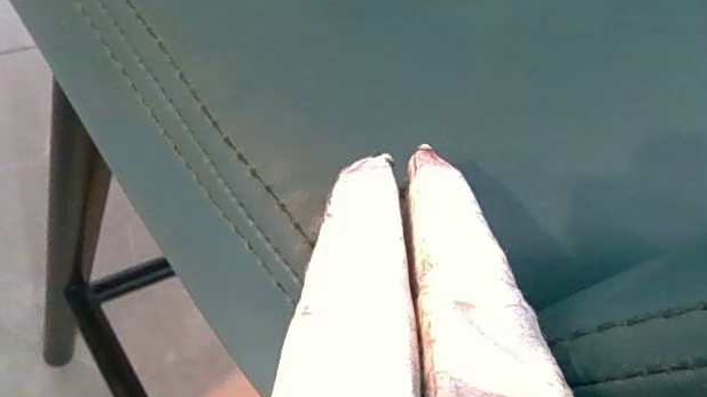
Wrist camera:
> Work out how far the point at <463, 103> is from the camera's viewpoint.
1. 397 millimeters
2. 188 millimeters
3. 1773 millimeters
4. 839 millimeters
2. 188 millimeters
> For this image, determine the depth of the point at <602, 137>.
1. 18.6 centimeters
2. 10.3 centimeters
1. 18.6 centimeters
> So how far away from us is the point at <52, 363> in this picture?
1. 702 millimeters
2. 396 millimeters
1. 702 millimeters
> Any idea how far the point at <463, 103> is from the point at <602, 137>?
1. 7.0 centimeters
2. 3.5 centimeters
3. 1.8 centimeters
2. 3.5 centimeters
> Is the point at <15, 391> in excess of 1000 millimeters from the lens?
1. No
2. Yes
1. No
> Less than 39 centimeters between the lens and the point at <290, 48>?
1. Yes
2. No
1. Yes
